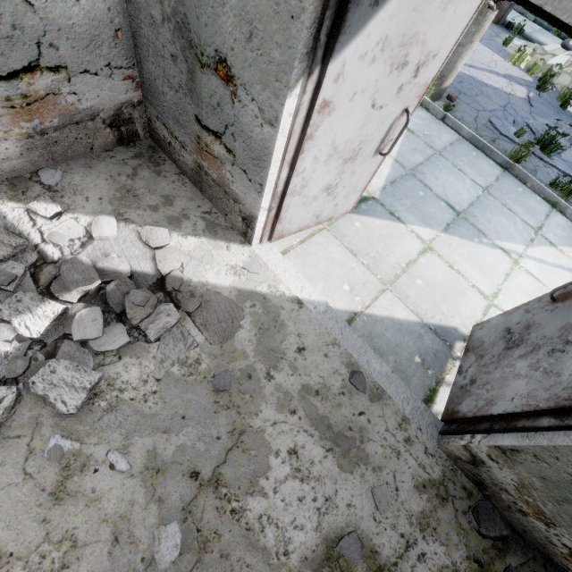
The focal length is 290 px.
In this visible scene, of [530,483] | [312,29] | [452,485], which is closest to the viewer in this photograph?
[312,29]

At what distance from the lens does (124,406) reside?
6.52 feet

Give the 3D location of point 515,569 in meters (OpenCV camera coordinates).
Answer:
(1.66, 2.06, 2.07)

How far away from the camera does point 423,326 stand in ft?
10.0

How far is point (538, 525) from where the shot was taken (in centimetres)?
202

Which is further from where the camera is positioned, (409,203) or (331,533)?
(409,203)

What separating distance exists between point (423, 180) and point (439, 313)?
2258 mm

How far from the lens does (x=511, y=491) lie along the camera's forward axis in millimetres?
2023

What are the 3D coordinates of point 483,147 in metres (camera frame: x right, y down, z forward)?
(3.60, -2.51, 5.20)

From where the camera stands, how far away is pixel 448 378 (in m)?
2.83

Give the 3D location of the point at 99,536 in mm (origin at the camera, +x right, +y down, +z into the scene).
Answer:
(-1080, 1454, 1658)

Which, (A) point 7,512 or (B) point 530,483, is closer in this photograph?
(A) point 7,512

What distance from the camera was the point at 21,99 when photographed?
7.40ft

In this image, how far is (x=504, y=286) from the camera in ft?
12.1

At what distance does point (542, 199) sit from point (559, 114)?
13.6 feet

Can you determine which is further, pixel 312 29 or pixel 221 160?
pixel 221 160

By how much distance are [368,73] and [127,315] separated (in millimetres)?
2335

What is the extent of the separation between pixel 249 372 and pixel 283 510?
0.94 meters

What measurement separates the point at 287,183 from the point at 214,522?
2.43m

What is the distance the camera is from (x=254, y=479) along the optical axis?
77.5 inches

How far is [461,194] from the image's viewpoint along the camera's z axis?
444 cm

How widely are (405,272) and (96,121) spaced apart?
358 centimetres

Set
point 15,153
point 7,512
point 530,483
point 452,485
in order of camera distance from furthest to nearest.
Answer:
1. point 15,153
2. point 452,485
3. point 530,483
4. point 7,512
